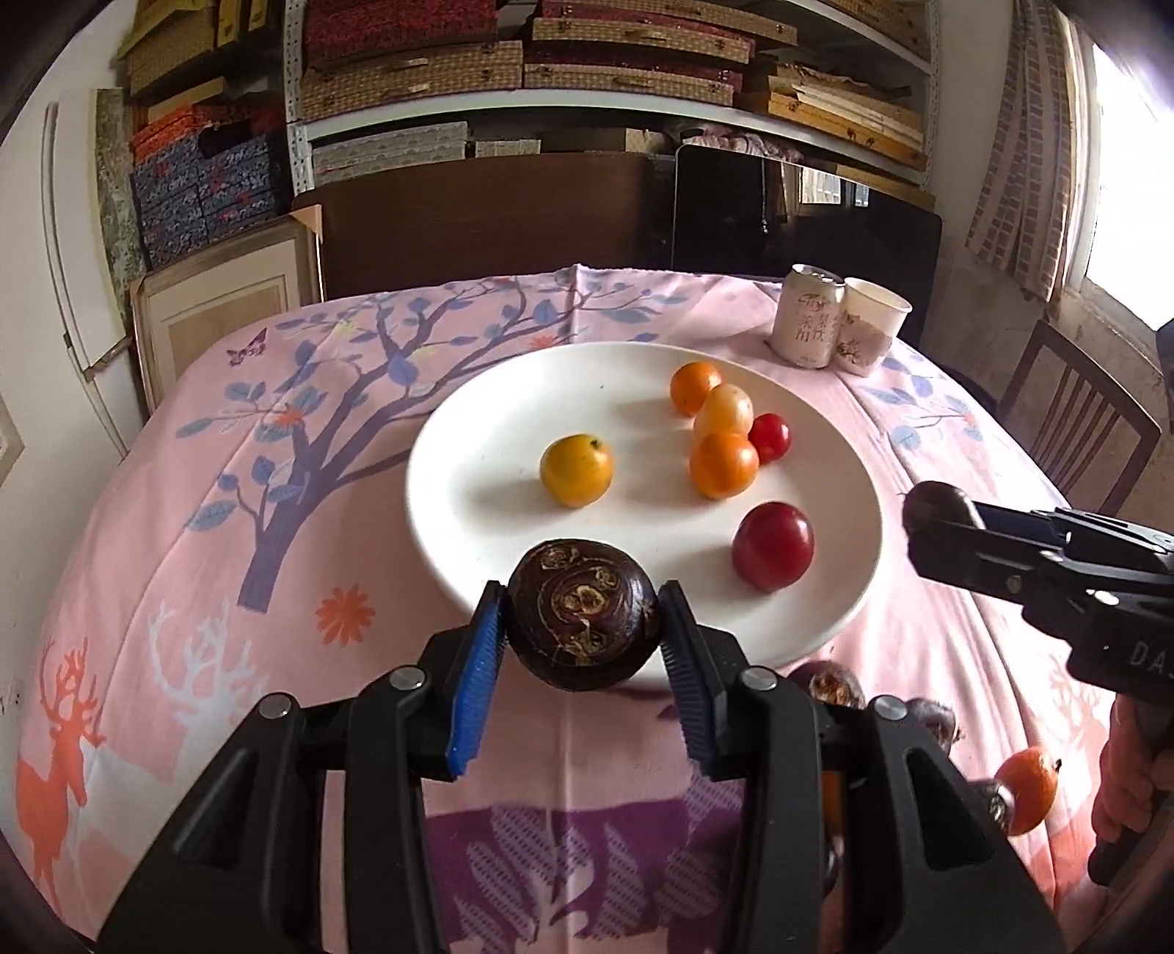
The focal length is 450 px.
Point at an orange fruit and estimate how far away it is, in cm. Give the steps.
Position in the image: (723, 461)
Edge pixels: (723, 432), (723, 498)
Span in pixels = 498 − 432 = 66 px
Actual span ≈ 3.5 cm
Depth = focal length × actual span ÷ span in pixels = 450 × 3.5 ÷ 66 = 23.9 cm
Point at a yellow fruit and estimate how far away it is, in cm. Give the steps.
Position in the image: (577, 465)
Edge pixels: (551, 494), (603, 442)
Span in pixels = √((603 − 551)² + (494 − 442)²) = 74 px
Actual span ≈ 3.7 cm
Depth = focal length × actual span ÷ span in pixels = 450 × 3.7 ÷ 74 = 22.5 cm
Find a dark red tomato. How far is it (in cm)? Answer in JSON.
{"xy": [772, 551], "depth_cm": 18.6}
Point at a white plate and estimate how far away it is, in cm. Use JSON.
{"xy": [478, 505], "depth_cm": 23.5}
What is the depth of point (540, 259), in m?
1.01
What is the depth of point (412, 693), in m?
0.07
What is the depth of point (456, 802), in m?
0.14
